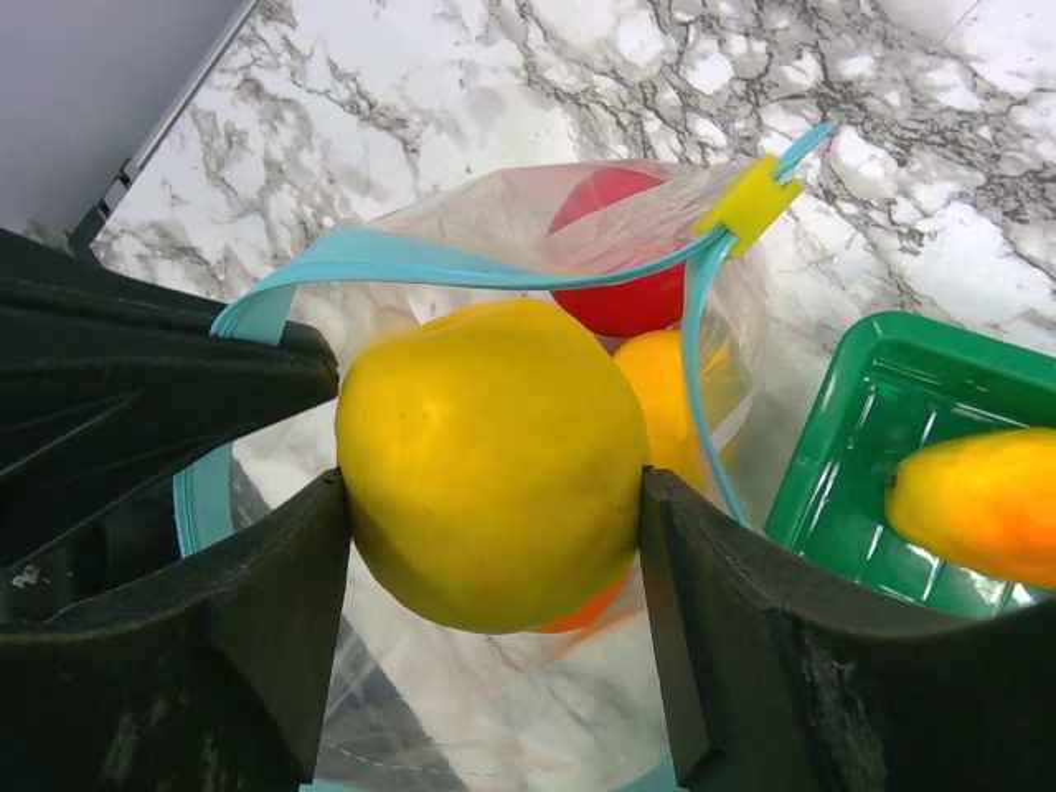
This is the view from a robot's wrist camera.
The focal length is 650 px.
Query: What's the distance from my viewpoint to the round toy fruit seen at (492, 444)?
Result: 12.2 centimeters
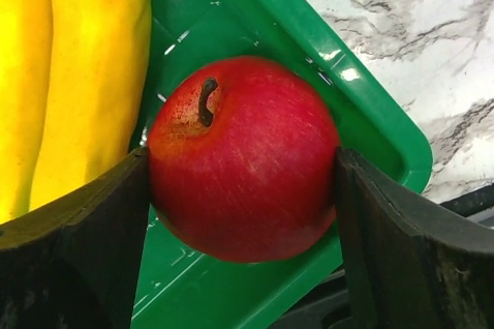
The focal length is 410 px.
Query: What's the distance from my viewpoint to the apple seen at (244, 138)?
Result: 12.4 centimeters
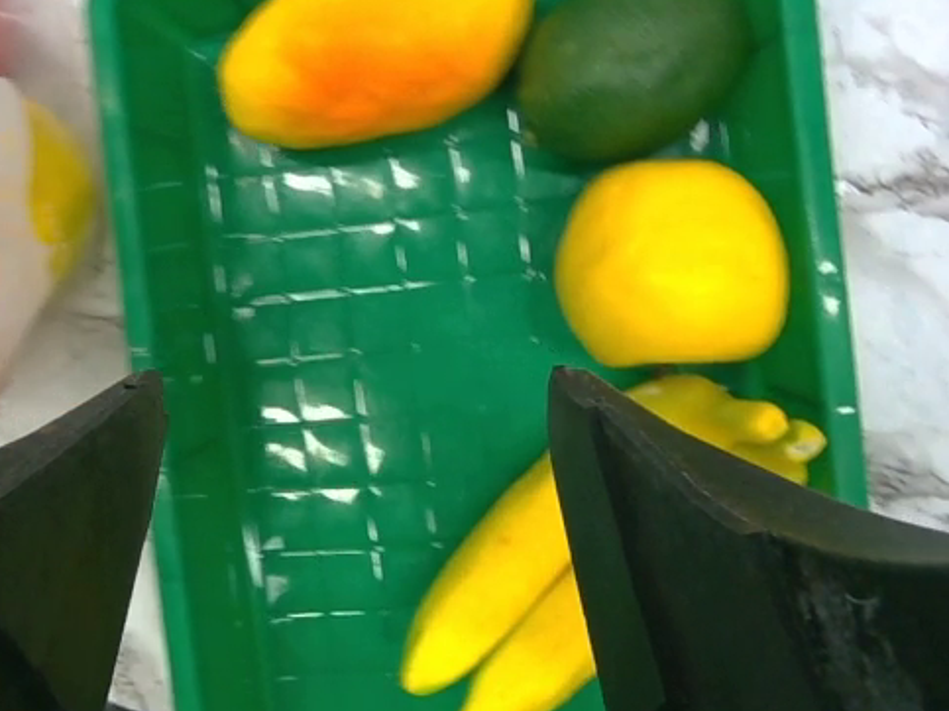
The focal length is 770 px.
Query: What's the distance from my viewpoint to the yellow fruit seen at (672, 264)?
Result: 23.8 centimeters
